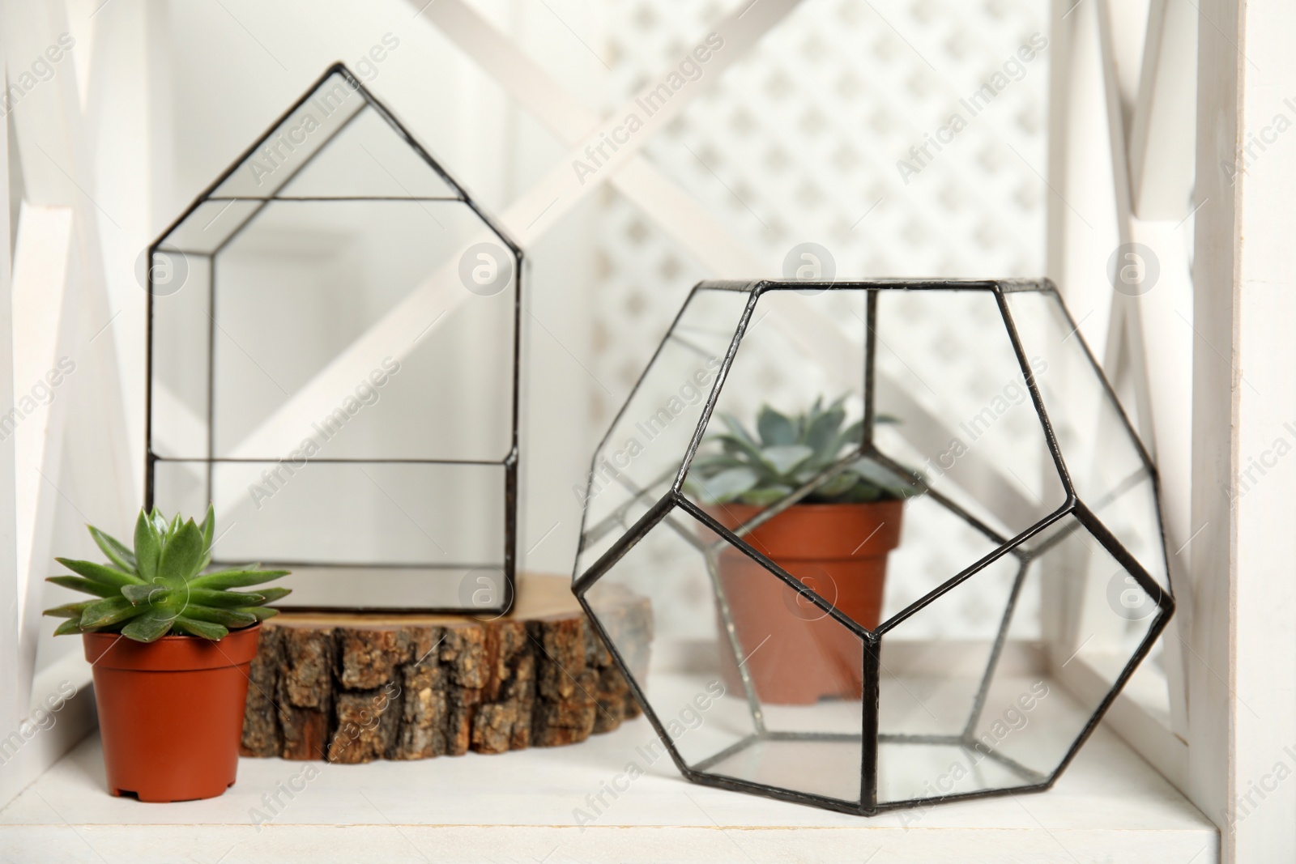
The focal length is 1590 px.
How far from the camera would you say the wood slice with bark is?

about 56.3cm

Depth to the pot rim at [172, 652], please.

about 50.6cm

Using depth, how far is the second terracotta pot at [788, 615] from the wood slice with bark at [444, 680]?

about 12.7cm

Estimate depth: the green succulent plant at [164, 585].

about 50.6cm

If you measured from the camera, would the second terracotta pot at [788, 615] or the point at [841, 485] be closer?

the second terracotta pot at [788, 615]

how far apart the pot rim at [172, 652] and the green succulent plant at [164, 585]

about 2.1cm

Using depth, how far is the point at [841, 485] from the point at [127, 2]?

about 34.9cm

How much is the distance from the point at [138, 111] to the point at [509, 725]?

about 30.0cm

